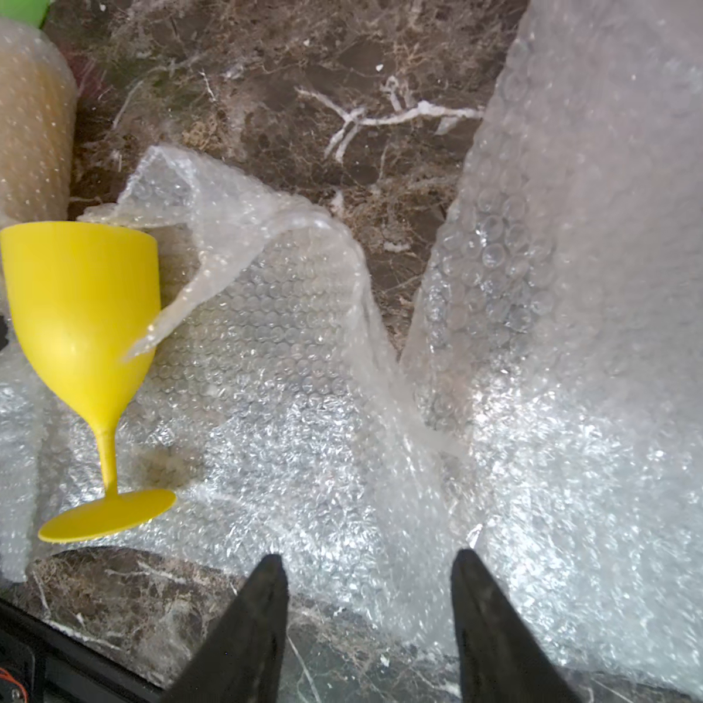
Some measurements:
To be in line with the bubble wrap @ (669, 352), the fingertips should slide 5 inches right.
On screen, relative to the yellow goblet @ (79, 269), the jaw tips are lower.
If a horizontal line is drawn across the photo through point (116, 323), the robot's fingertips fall below it.
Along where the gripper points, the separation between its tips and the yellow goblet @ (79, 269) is 6 inches.
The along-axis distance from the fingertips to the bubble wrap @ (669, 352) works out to 4 inches.
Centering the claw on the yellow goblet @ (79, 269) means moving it 6 inches left and 1 inch up.
